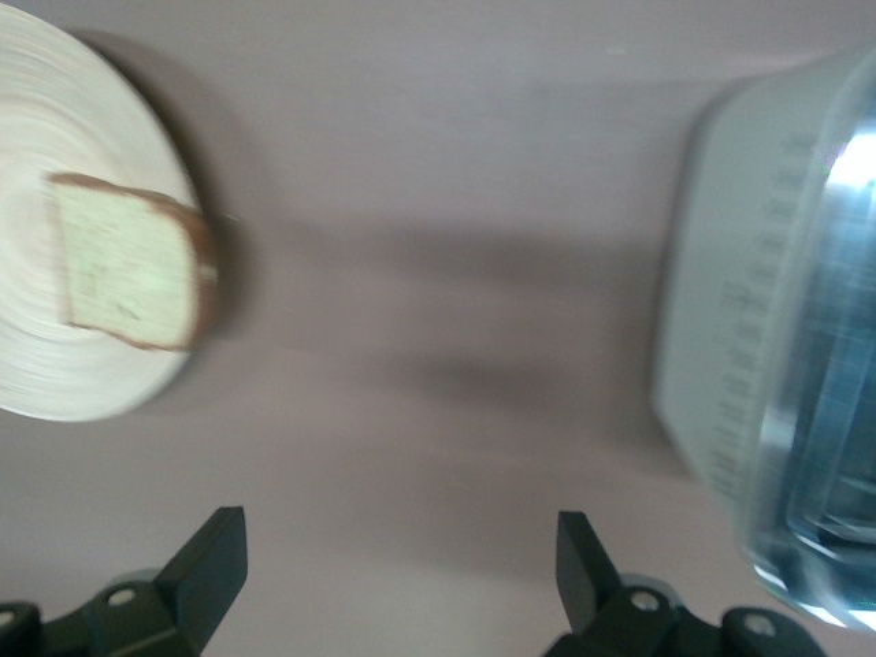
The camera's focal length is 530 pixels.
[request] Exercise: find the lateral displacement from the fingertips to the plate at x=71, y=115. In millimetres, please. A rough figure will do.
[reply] 253 mm to the left.
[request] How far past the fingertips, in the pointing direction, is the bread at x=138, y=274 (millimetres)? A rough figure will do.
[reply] Roughly 230 mm ahead of the tips.
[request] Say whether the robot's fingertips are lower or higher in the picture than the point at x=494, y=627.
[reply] In the picture, the robot's fingertips appear higher than the point at x=494, y=627.
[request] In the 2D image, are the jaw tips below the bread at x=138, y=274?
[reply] Yes.
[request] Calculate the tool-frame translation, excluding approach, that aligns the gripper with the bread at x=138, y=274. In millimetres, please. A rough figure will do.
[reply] You'd move 207 mm to the left and 75 mm up.
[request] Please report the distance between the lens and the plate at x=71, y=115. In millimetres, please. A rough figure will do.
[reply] The plate at x=71, y=115 sits about 377 mm away.
